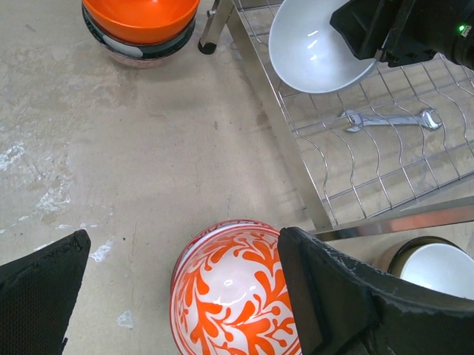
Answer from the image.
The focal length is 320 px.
Projected onto the approach axis, the distance from the fingertips to the orange bowl @ x=143, y=16 comes to 24.7 cm.
Relative to the gripper, the orange bowl @ x=143, y=16 is on the left.
The axial distance from the jaws to the red-and-white patterned bowl @ x=230, y=313 is 1.6 cm.
To line the gripper up with the red-and-white patterned bowl @ x=230, y=313, it needs to move 2.8 cm right.
